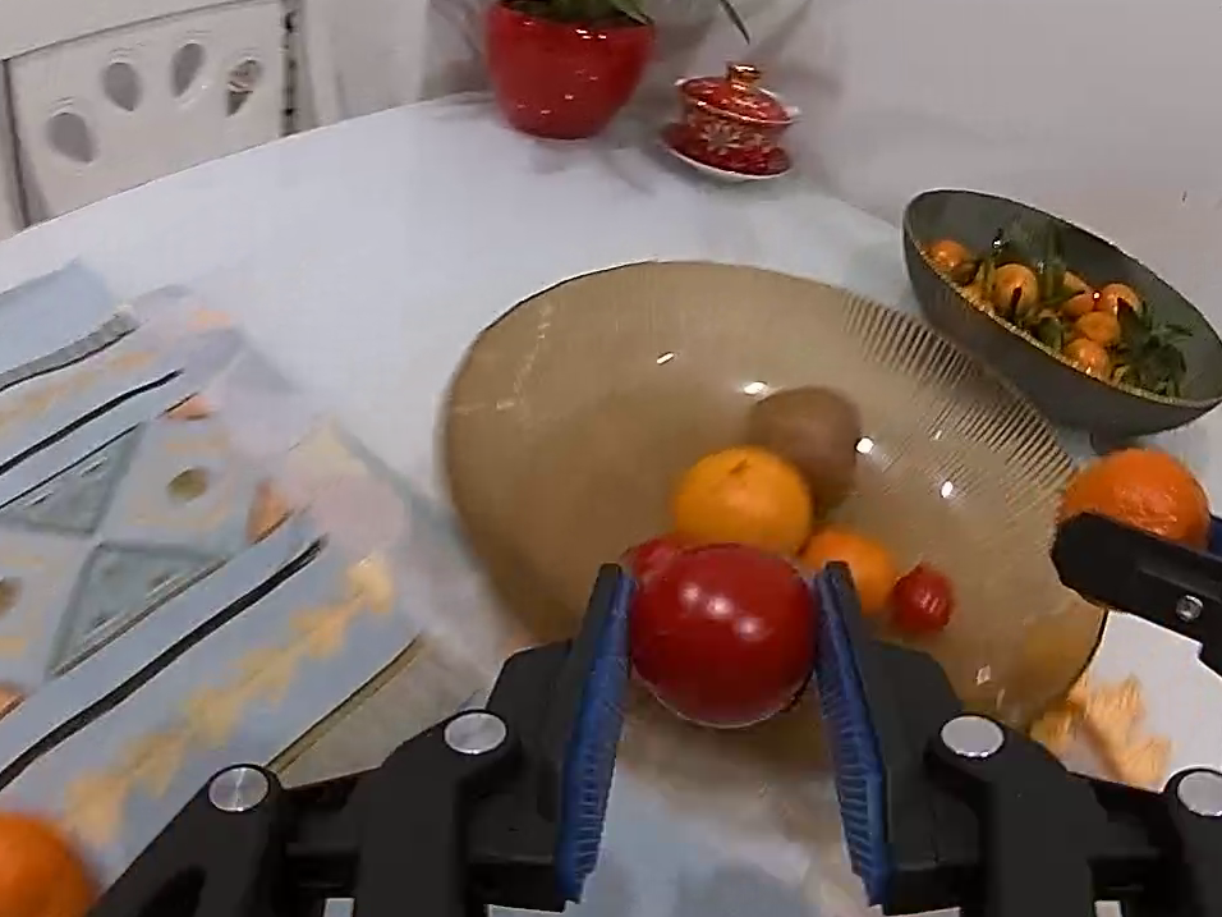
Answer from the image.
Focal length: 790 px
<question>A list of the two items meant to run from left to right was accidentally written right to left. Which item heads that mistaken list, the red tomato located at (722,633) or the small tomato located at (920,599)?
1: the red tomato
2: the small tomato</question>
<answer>2</answer>
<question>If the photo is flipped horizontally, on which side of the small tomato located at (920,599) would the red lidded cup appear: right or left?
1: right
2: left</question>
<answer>1</answer>
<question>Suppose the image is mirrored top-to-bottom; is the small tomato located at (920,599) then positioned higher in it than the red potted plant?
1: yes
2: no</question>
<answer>1</answer>
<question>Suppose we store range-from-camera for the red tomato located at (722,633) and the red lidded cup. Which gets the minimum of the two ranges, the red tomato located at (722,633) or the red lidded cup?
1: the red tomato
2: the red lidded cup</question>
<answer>1</answer>
